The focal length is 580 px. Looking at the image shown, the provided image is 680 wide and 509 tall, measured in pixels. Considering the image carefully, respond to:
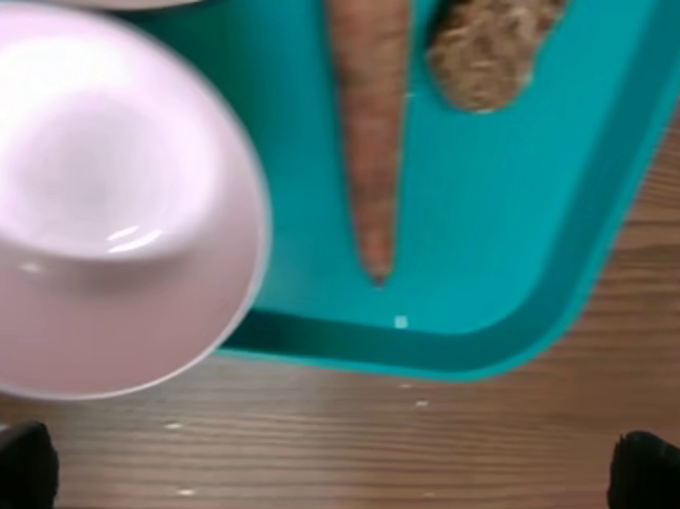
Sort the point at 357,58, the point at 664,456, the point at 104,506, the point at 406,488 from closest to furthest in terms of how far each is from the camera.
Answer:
the point at 664,456
the point at 357,58
the point at 104,506
the point at 406,488

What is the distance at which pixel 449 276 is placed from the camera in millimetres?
243

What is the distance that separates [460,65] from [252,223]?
82 mm

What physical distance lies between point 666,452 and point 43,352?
18.2 cm

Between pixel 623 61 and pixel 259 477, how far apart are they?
237 millimetres

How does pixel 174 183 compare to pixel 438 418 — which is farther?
pixel 438 418

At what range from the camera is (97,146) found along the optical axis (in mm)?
197

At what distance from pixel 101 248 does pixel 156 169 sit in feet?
0.123

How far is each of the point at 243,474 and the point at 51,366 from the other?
0.119 m

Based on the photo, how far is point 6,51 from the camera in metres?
0.167

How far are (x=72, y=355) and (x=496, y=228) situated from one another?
0.164 meters

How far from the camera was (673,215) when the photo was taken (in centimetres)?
24.8

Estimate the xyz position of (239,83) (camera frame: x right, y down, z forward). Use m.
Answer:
(-0.034, -0.059, 0.198)

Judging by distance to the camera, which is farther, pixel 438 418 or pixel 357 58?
pixel 438 418

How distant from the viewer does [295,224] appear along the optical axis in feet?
0.732

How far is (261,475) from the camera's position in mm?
278

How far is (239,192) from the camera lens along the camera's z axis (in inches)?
7.08

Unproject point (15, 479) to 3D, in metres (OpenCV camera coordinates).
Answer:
(-0.047, 0.033, 0.084)

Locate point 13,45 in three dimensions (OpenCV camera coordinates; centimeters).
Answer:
(-9.4, -6.0, 16.5)

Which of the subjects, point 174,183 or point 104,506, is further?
point 104,506

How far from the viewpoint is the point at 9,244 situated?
0.667 feet

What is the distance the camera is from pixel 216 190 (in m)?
0.195

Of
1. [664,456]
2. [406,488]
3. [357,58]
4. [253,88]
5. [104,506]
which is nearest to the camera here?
[664,456]
